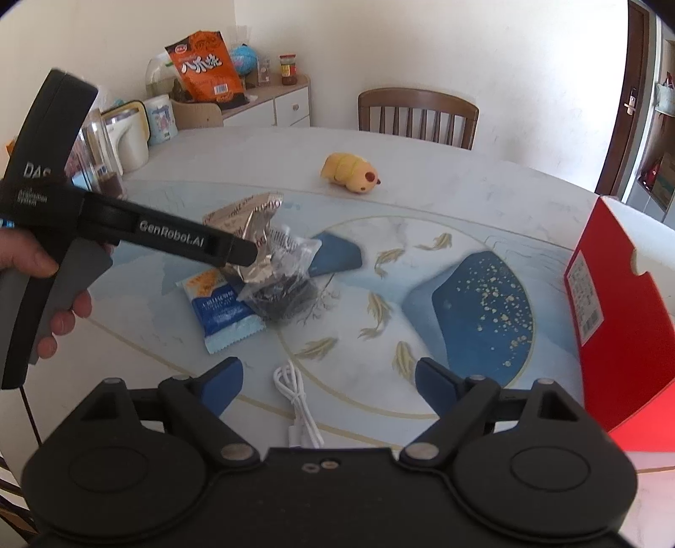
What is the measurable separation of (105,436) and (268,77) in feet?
4.721

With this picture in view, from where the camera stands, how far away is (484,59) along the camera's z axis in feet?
2.687

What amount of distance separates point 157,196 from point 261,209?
1.031 ft

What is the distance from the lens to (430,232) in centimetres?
34.4

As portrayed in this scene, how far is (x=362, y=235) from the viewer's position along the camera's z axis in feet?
1.121

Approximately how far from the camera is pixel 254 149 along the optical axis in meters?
0.561

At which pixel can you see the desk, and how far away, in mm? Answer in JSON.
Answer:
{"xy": [485, 177], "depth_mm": 462}

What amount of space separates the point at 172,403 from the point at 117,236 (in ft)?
0.322

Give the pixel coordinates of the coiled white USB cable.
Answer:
(298,401)

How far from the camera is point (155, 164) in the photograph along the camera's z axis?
567 millimetres

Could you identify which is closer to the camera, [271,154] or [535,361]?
[535,361]

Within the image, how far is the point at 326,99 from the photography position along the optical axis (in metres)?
1.152

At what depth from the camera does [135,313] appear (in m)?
0.265

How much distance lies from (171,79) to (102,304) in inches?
33.17

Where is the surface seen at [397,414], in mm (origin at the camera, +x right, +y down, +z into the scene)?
(45, 85, 197)

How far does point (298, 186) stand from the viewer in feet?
1.423

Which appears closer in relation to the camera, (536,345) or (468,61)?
(536,345)

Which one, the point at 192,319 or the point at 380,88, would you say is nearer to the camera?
the point at 192,319

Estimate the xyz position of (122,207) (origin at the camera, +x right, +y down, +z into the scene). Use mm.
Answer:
(-99, -38, 123)
